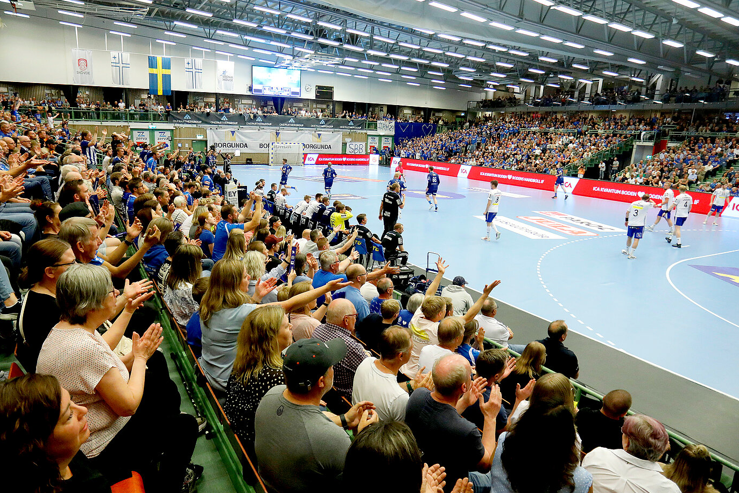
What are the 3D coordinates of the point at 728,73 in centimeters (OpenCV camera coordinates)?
(2210, -1076, 2971)

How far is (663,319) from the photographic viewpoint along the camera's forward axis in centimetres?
815

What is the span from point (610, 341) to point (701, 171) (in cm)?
2327

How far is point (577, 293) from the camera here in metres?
9.14

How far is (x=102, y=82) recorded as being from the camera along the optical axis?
91.2ft

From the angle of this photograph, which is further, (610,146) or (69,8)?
(610,146)

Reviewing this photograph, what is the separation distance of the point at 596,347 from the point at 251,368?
5.99 metres

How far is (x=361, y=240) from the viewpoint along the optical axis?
9.73 m

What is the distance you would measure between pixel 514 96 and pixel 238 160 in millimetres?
29622

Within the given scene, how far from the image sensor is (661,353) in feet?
22.4

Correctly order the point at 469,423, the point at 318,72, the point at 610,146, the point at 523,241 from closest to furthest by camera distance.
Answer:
the point at 469,423 → the point at 523,241 → the point at 610,146 → the point at 318,72

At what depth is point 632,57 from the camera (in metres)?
23.7

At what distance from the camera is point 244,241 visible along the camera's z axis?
15.2 ft

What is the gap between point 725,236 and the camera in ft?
52.0

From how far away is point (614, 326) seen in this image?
766cm

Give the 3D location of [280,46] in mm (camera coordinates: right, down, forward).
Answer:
(-6532, -14284, 30969)

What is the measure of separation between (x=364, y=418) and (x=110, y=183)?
8862 millimetres

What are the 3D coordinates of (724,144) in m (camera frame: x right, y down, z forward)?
(19.82, -5.71, 26.83)

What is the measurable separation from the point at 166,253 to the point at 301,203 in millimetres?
7221

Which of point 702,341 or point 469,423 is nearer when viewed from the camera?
point 469,423

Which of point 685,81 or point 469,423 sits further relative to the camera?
point 685,81

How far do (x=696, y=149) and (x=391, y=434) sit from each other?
32876mm

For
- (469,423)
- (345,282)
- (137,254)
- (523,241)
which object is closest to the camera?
(469,423)
